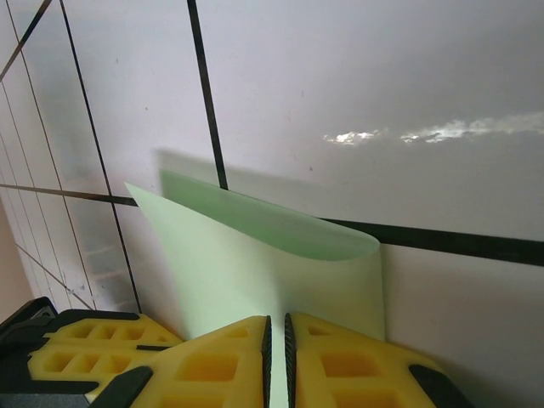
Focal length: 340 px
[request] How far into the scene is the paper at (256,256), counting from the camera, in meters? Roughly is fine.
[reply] It's roughly 0.10 m from the lens.
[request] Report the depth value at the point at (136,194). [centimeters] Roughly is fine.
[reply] Around 15 cm.
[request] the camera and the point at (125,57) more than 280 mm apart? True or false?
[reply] False
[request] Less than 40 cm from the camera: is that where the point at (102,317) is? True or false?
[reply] True
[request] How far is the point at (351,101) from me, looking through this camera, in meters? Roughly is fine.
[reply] Maybe 0.06 m.
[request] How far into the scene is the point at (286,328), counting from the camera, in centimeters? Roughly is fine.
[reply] Close to 8 cm.
